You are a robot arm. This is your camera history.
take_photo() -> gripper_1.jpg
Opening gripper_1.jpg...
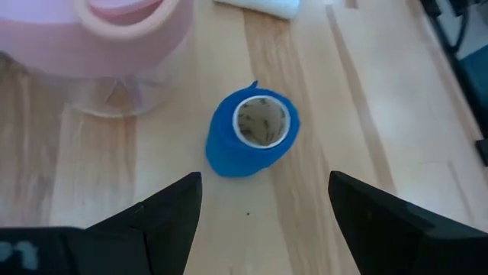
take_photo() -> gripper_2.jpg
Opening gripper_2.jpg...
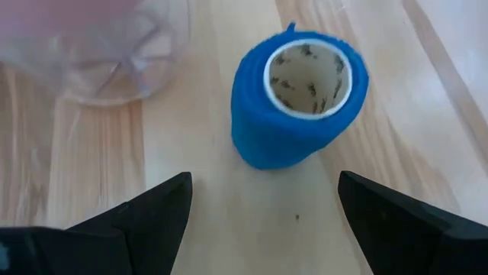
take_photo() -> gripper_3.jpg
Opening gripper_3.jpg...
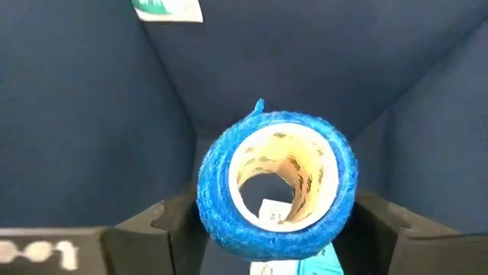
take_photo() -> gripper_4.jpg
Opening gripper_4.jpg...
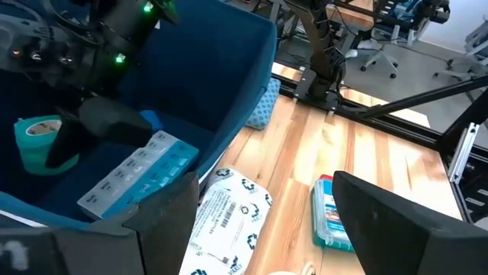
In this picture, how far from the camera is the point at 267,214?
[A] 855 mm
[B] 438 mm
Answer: B
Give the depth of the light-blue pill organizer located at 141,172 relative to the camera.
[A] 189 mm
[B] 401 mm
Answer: B
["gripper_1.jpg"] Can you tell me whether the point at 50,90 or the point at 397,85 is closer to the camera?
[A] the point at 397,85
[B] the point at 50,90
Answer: B
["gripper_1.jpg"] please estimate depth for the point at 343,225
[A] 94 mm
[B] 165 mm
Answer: A
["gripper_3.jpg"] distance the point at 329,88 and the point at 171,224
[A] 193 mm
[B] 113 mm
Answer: A
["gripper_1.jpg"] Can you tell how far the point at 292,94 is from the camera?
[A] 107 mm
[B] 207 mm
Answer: B
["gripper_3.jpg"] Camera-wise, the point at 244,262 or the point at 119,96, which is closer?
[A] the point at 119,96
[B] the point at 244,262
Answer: A
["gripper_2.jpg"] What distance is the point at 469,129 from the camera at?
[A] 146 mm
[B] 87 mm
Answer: A
